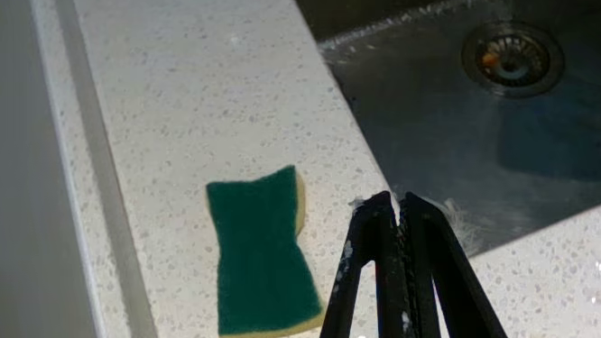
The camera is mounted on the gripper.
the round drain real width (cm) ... 11.9
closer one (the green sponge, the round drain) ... green sponge
